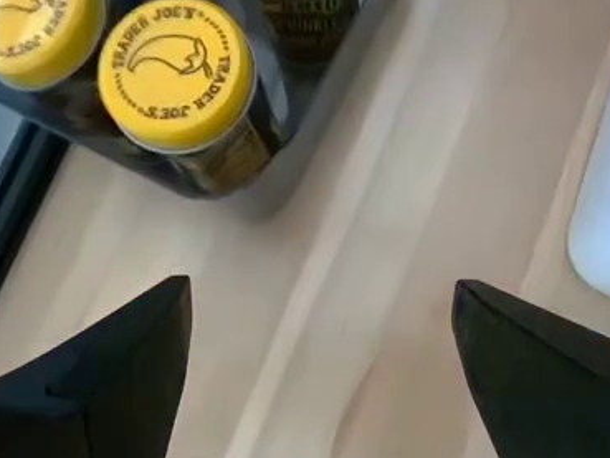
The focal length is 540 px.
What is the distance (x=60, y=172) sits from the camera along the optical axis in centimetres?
28.2

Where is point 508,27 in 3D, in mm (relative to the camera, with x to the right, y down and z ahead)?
(100, -100, 269)

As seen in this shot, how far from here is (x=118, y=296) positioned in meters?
0.266

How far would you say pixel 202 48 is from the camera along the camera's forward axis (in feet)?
0.528

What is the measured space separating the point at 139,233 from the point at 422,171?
144mm

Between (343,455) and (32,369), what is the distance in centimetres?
20.1

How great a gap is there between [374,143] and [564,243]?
0.316ft

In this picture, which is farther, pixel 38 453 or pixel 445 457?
pixel 445 457

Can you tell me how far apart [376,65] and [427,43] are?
0.090 feet

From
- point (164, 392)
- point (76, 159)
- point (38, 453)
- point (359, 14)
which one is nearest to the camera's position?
point (38, 453)

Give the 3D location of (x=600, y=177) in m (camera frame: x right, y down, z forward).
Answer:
(0.115, -0.020, 0.217)

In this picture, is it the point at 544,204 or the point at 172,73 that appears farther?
the point at 544,204

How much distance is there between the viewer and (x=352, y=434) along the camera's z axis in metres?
0.242

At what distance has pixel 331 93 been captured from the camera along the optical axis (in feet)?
0.798

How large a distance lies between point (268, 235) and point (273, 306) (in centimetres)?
3.4

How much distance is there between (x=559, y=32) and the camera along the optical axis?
0.266 m

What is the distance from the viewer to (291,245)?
26.1 cm

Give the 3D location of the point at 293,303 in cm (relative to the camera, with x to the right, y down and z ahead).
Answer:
(-0.6, 3.5, 25.6)

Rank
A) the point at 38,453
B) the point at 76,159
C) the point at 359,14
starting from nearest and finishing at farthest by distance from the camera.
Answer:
the point at 38,453 < the point at 359,14 < the point at 76,159

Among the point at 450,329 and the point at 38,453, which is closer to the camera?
the point at 38,453

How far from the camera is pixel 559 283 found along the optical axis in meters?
0.244

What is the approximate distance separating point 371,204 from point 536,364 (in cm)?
18.2

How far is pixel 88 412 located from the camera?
0.059m
